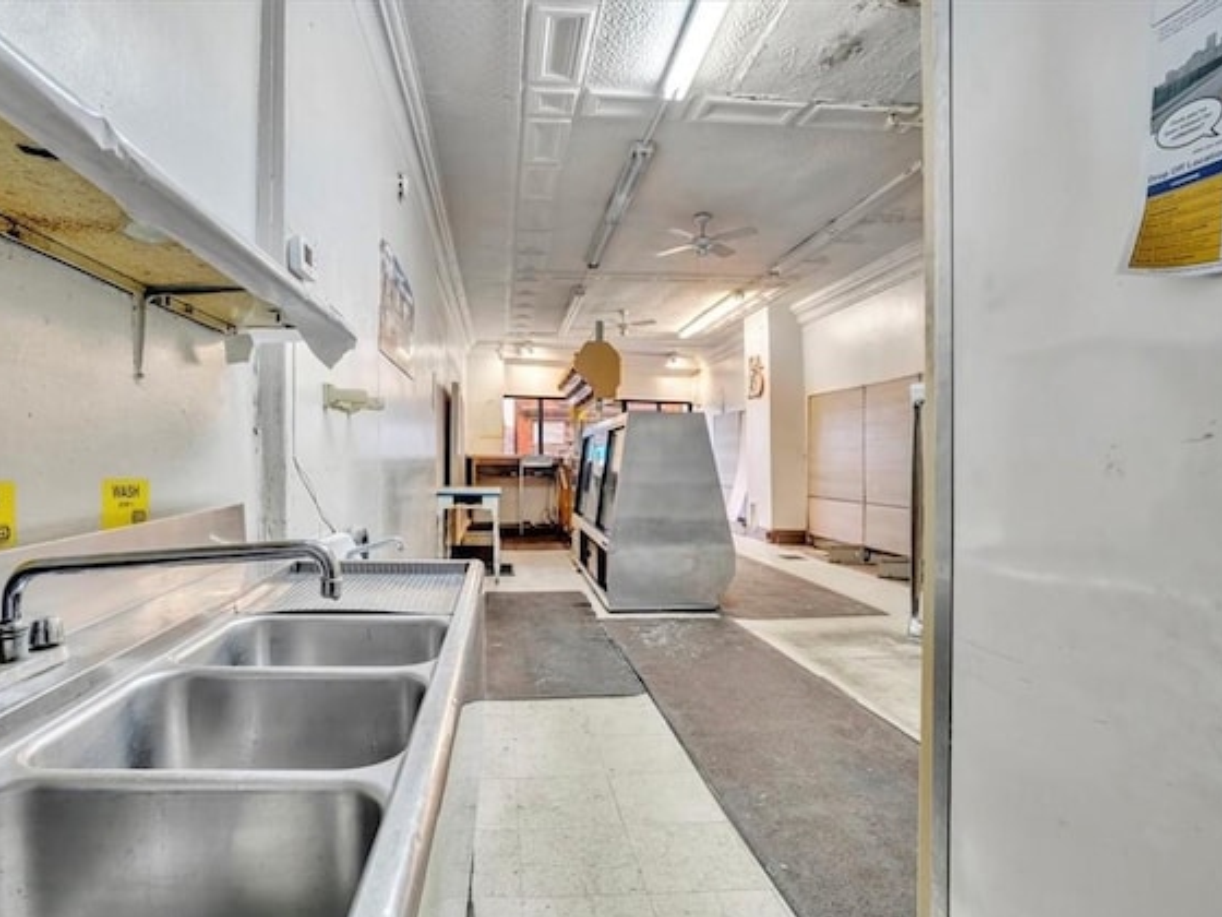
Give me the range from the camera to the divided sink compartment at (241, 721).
about 673 mm

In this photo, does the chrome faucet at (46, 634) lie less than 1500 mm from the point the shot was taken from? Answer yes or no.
yes

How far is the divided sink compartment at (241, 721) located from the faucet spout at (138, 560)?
about 198 mm

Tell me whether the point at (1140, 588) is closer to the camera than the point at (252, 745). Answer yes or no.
yes

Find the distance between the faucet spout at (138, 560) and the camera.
about 583 mm

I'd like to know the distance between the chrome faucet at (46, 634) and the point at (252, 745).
about 210 mm

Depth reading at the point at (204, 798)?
about 484 mm

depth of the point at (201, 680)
about 665 mm

